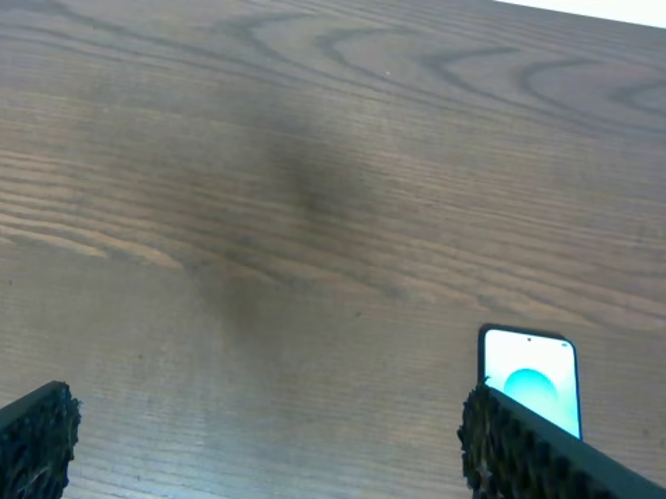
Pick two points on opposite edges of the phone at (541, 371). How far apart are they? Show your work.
Real span ≈ 8.5 cm
Edges: (478, 335), (578, 392)
Apparent span = √((578 - 478)² + (392 - 335)²) = 115 px
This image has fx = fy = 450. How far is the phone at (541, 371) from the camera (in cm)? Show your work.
Depth = focal length × real span / apparent span = 450 × 8.5 / 115 = 33.3 cm
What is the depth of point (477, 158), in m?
0.42
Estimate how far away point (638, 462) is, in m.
0.34
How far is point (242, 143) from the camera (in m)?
0.41
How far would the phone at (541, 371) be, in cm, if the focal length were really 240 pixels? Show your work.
Depth = focal length × real span / apparent span = 240 × 8.5 / 115 = 17.7 cm
